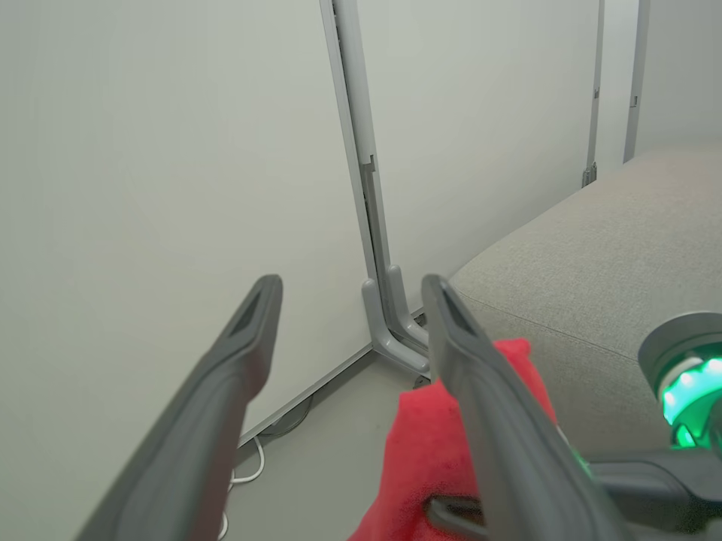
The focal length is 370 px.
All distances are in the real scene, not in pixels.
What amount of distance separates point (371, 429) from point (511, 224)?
2.506 ft

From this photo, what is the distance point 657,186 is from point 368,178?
0.550 meters

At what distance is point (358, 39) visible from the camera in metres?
0.648

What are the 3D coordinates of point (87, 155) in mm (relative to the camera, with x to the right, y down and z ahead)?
(-344, -144, 450)

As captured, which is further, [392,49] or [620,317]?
[392,49]

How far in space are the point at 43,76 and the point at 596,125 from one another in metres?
1.514

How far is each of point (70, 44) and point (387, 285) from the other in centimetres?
68.6

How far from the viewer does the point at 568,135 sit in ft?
4.024

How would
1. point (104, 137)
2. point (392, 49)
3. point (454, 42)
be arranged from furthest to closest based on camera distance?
point (454, 42), point (392, 49), point (104, 137)

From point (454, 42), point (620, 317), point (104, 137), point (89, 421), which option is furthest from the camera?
point (454, 42)

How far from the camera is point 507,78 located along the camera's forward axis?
93.7 centimetres

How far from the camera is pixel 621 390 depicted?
379mm

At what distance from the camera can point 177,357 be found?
591mm

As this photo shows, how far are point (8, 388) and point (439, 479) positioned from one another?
60.0 cm

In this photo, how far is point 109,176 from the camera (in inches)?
18.54

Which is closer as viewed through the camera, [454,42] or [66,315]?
[66,315]

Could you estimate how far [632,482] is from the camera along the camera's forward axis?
99 mm

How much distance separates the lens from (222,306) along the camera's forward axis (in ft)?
2.034

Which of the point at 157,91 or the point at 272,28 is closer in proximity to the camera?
the point at 157,91

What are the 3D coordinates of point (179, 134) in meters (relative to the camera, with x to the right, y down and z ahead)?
(-0.256, -0.192, 0.511)

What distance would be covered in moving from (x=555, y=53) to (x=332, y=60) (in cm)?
79.6

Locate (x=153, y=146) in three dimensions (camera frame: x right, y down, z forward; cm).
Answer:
(-28.4, -17.0, 49.3)

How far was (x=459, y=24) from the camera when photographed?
0.786 meters
